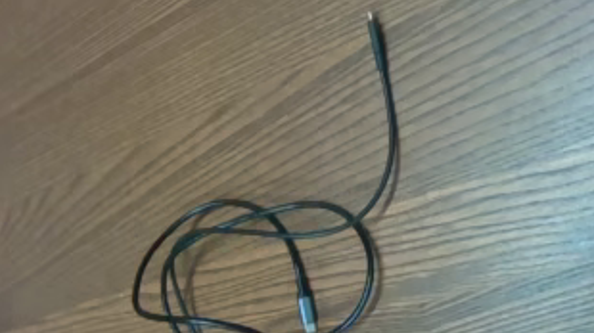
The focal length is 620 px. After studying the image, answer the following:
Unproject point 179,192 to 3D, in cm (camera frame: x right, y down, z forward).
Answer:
(-9.9, 2.3, 54.8)

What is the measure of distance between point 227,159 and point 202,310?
0.429 ft

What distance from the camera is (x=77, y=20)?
62.0cm

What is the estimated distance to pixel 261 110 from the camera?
502 millimetres

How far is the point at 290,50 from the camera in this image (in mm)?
488

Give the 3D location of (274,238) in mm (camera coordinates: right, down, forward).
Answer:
(-16, 57, 493)

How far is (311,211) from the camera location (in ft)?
1.558

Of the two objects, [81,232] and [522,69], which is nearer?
[522,69]

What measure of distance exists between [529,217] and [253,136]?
0.225 meters

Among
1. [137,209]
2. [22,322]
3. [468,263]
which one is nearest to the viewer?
[468,263]

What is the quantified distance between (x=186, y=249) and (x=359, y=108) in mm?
200

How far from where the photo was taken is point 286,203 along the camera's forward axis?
1.599ft

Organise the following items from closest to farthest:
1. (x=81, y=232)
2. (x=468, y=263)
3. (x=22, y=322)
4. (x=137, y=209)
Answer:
(x=468, y=263) → (x=137, y=209) → (x=81, y=232) → (x=22, y=322)

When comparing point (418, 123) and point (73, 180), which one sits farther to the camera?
point (73, 180)

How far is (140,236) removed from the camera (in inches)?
22.50

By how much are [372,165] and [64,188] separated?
1.085ft

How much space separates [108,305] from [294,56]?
295 mm

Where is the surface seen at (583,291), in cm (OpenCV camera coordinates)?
(17.8, 7.8, 36.3)

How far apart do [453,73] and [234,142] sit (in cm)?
18.9

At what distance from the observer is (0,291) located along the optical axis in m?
0.682

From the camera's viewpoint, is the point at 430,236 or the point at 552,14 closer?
the point at 552,14

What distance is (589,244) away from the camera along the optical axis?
1.191ft

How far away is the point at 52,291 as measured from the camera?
63.8 cm
